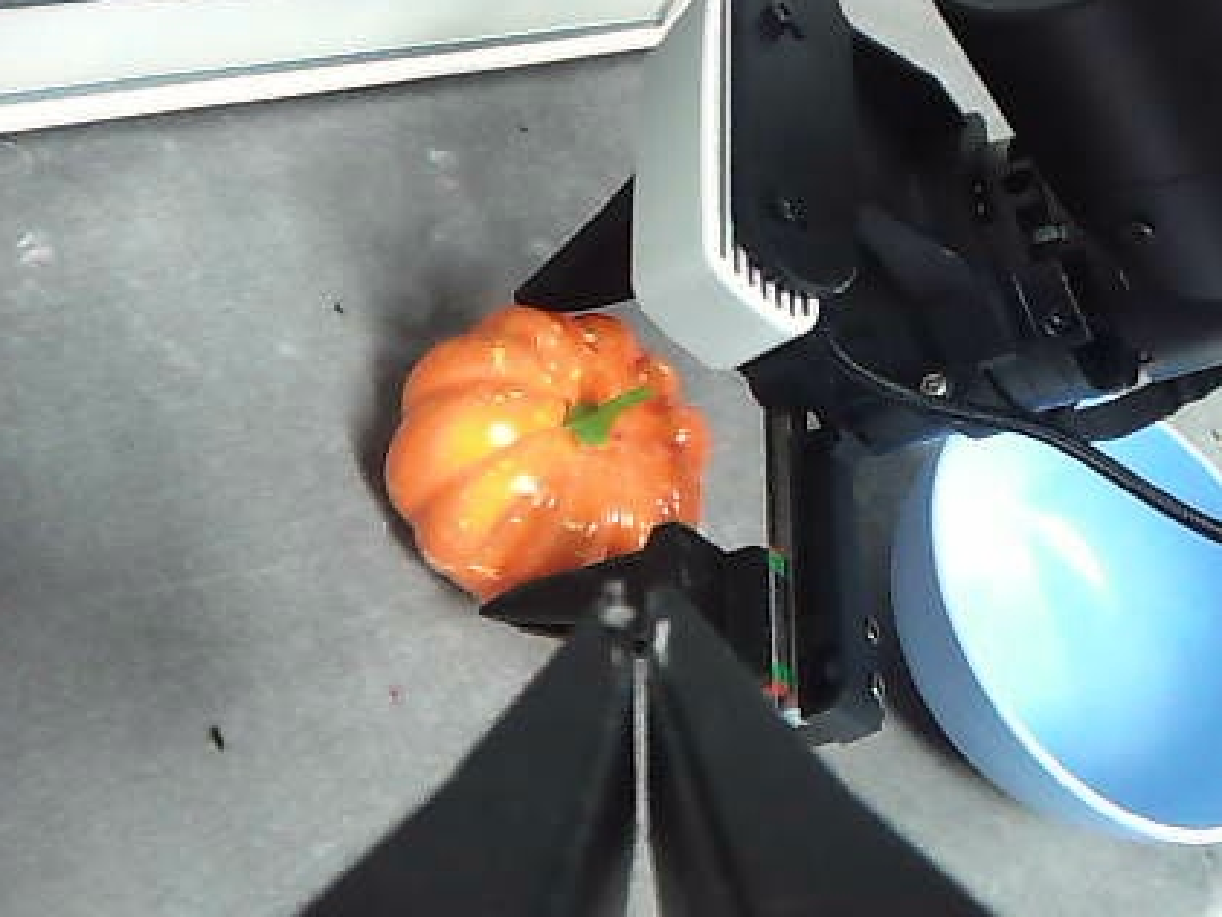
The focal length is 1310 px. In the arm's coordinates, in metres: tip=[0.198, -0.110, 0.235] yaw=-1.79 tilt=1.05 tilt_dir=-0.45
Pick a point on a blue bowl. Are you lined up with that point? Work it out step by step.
Blue bowl: pixel (1116, 663)
Spot straight below the gripper: below the picture
Offset right in the picture ~ 0.247 m
Offset up in the picture ~ 0.116 m
Picture right, in the arm's axes = (cos(yaw), sin(yaw)) = (cos(-1.79), sin(-1.79)) = (-0.217, -0.976)
Picture up, in the arm's axes = (-sin(yaw), cos(yaw)) = (0.976, -0.217)
Move = offset right * picture right + offset up * picture up = 0.247 * (-0.217, -0.976) + 0.116 * (0.976, -0.217) = (0.060, -0.266) m
New position = tip + move = (0.198, -0.110) + (0.060, -0.266) = (0.258, -0.376) m
Distance to move = sqrt(0.060**2 + (-0.266)**2) = 0.273 m
Lined up (within 0.02 m)? 0.273 >= 0.02, so no
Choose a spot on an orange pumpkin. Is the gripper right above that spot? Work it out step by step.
Orange pumpkin: pixel (547, 445)
Spot straight below the gripper: below the picture
Offset right in the picture ~ 0.038 m
Offset up in the picture ~ 0.121 m
Picture right, in the arm's axes = (cos(yaw), sin(yaw)) = (cos(-1.79), sin(-1.79)) = (-0.217, -0.976)
Picture up, in the arm's axes = (-sin(yaw), cos(yaw)) = (0.976, -0.217)
Move = offset right * picture right + offset up * picture up = 0.038 * (-0.217, -0.976) + 0.121 * (0.976, -0.217) = (0.110, -0.063) m
New position = tip + move = (0.198, -0.110) + (0.110, -0.063) = (0.308, -0.173) m
Distance to move = sqrt(0.110**2 + (-0.063)**2) = 0.127 m
Lined up (within 0.02 m)? 0.127 >= 0.02, so no
